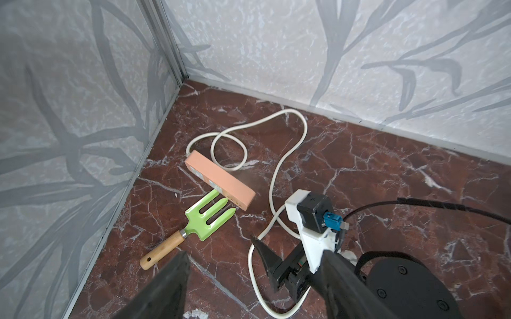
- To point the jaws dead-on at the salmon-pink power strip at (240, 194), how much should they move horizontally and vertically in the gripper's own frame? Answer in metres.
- 0.027 metres to the left, 0.128 metres down
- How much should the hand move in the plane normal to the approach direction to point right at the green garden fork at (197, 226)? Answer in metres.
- 0.116 metres to the left, 0.193 metres down
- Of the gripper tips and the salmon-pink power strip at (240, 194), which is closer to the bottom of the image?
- the gripper tips
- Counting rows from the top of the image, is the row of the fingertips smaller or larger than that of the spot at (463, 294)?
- smaller
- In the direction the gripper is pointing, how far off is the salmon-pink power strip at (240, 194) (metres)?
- 0.219 metres
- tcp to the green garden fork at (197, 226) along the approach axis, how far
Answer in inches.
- 8.1 inches
